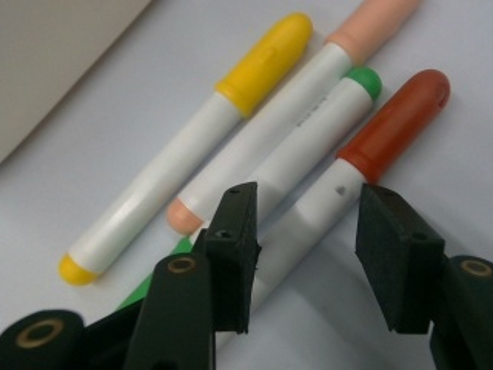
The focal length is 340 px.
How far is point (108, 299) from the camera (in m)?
0.129
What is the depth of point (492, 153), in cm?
11.9
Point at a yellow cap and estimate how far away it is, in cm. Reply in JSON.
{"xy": [265, 65], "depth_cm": 12.9}
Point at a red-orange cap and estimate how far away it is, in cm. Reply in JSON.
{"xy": [381, 142], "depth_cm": 11.4}
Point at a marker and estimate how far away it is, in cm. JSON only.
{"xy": [250, 80], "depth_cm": 12.8}
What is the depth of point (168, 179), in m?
0.126
